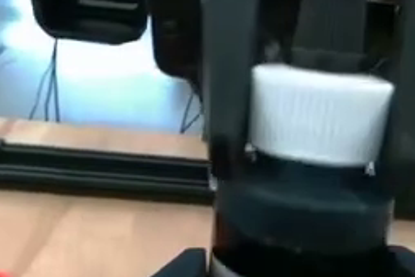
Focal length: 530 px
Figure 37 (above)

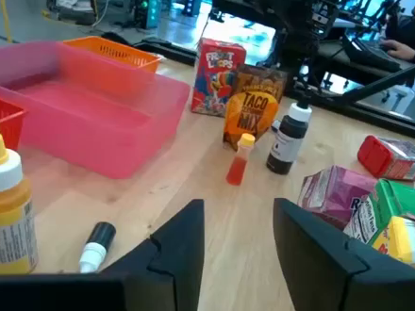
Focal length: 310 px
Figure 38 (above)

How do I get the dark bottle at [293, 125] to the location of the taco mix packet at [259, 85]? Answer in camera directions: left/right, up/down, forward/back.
Left by 0.038 meters, then up by 0.058 meters, then forward by 0.030 meters
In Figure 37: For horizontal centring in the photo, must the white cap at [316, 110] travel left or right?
Left
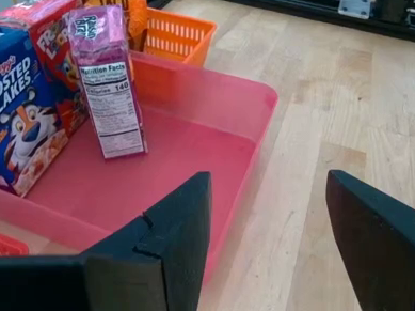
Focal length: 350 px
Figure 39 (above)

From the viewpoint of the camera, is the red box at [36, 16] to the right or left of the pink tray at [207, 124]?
Left
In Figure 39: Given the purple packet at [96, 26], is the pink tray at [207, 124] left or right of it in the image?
Right
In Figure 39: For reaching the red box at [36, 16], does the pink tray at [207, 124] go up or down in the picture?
Up
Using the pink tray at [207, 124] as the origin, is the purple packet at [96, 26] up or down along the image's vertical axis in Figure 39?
Up
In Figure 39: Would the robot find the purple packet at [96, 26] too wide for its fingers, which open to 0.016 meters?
Yes
